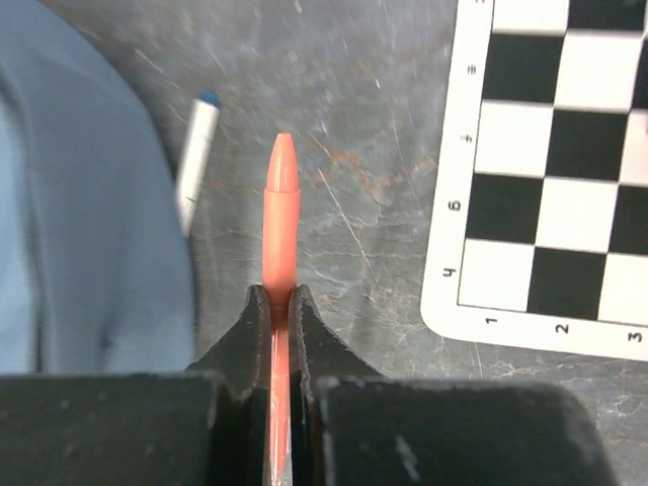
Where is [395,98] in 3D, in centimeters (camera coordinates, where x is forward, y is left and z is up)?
(24.7, -3.9, 8.0)

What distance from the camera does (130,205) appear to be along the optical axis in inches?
8.25

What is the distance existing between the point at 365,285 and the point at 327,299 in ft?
0.077

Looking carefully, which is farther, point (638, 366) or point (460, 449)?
point (638, 366)

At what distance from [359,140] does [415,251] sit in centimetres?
7.1

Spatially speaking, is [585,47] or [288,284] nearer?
[288,284]

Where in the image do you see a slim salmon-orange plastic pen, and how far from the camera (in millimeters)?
[280,203], 124 millimeters

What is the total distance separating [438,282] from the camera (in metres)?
0.253

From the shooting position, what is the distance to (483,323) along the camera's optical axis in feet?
0.830

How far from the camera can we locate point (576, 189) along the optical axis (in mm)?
244

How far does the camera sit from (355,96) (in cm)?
24.8

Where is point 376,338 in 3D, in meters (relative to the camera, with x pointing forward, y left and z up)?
(0.259, -0.030, -0.056)

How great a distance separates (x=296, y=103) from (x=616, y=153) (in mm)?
172

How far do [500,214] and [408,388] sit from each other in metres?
0.233

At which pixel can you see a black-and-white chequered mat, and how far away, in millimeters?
(569, 203), 245 millimeters

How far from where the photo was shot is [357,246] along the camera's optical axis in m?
0.255

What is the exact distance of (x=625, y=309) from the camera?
0.814 ft

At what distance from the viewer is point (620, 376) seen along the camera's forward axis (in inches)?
9.96

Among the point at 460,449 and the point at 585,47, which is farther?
the point at 585,47
